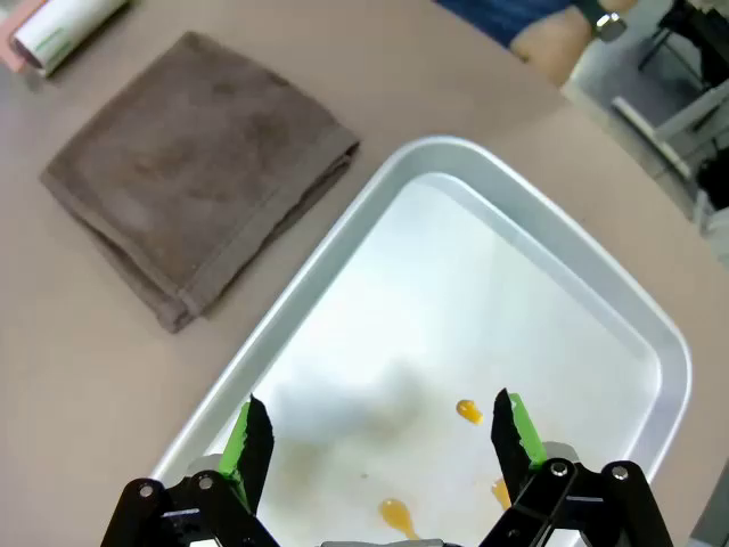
If I'm looking through this camera, how far away is the spot at pixel (480, 125)?
Answer: 10.3 inches.
Distance of the spot at pixel (472, 245) from the lens?
Answer: 9.7 inches.
What's the depth of the spot at pixel (614, 333) in this frame?
Answer: 9.3 inches.
what depth is the spot at pixel (458, 443) at
Answer: 9.1 inches.
Depth estimate for the spot at pixel (440, 163), please.
Answer: 10.1 inches.
